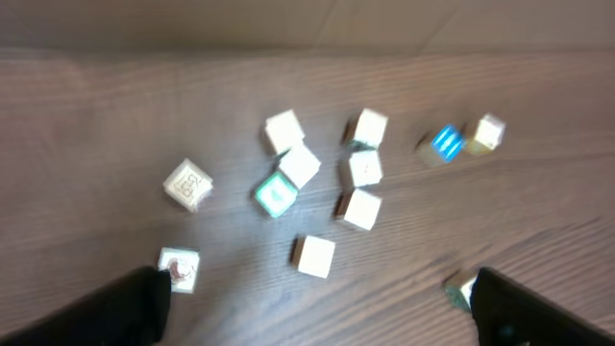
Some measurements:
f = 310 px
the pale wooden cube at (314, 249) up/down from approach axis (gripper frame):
down: 5in
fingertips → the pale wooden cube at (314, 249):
8in
